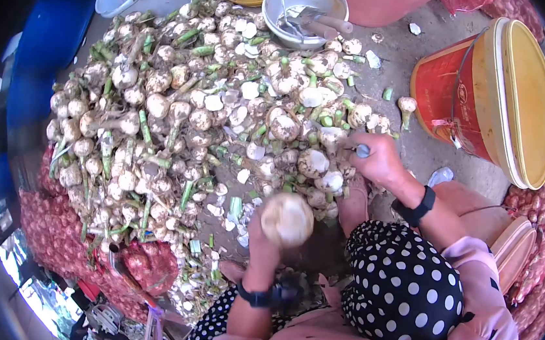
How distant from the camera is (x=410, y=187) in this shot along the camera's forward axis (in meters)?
0.258

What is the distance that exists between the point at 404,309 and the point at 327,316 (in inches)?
9.23

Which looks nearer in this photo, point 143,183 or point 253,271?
point 253,271

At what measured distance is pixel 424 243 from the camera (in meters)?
0.200

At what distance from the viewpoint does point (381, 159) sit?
0.266m

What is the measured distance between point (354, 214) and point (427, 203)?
0.252 meters

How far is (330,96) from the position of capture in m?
0.406

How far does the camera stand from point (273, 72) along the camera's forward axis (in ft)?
1.284

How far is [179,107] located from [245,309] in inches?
15.46

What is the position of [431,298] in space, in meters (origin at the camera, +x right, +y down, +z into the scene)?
(0.159, 0.128, 0.120)

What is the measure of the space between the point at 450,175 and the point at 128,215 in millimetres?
924

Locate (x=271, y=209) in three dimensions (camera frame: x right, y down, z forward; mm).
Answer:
(-1, 45, 226)

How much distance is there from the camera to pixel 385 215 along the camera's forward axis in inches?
21.20

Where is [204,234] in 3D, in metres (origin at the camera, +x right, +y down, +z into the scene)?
(-0.254, 0.235, 0.678)

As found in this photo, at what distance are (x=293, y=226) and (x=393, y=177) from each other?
17.5cm

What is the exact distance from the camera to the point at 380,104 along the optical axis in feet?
1.506

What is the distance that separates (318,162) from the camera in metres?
0.383

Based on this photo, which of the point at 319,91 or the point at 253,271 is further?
the point at 319,91

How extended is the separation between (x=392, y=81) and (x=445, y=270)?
49.0cm

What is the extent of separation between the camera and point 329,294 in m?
0.357
